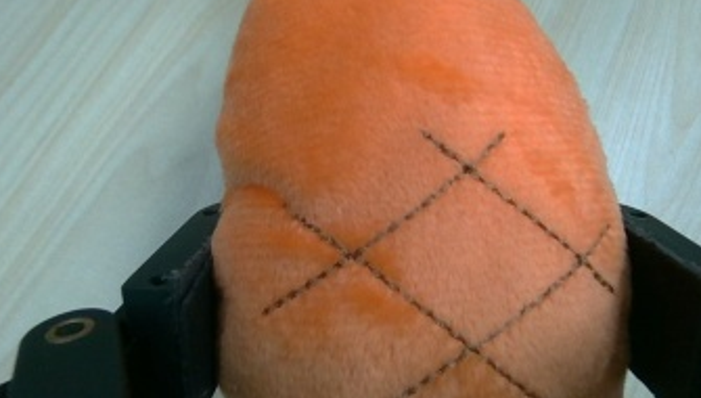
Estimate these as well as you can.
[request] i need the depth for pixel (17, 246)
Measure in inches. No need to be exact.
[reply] 7
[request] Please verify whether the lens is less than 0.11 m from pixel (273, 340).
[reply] yes
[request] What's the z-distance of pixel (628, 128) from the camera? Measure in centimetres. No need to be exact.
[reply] 18
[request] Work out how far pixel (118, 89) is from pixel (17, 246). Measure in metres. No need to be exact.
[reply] 0.07
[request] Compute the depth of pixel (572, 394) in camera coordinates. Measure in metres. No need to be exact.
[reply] 0.06
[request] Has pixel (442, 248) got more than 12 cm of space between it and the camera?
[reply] no
